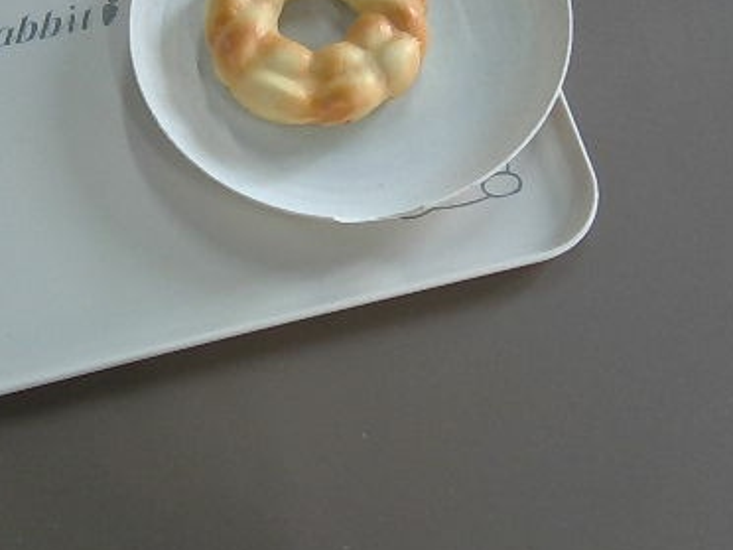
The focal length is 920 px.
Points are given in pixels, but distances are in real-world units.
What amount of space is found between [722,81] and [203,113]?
24.8 centimetres

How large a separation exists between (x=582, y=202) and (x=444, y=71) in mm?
87

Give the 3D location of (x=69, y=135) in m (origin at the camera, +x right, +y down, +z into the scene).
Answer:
(-0.135, -0.064, 0.410)

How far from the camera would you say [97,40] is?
0.43 metres

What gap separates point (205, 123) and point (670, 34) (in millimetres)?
231

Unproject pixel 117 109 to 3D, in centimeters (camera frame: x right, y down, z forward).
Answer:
(-11.5, -7.6, 41.6)

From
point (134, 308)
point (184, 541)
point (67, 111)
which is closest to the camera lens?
point (184, 541)

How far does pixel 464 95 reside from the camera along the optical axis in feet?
1.38

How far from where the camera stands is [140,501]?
14.40 inches

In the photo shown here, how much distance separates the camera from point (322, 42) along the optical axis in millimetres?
427

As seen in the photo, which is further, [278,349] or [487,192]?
[487,192]

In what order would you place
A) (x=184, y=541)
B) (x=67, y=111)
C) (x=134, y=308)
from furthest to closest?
(x=67, y=111) > (x=134, y=308) > (x=184, y=541)

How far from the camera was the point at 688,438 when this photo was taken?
0.39 metres

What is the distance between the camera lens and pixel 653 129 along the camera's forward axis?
433mm

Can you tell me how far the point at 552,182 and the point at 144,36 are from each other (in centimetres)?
19.8

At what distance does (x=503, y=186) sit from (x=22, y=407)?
0.23 m

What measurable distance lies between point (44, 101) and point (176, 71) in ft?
0.20

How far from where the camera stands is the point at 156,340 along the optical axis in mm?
384

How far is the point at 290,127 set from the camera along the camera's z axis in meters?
0.41

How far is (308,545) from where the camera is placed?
365 mm

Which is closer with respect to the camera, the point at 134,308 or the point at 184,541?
the point at 184,541

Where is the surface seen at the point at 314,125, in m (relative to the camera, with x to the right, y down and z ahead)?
(-0.023, -0.067, 0.403)
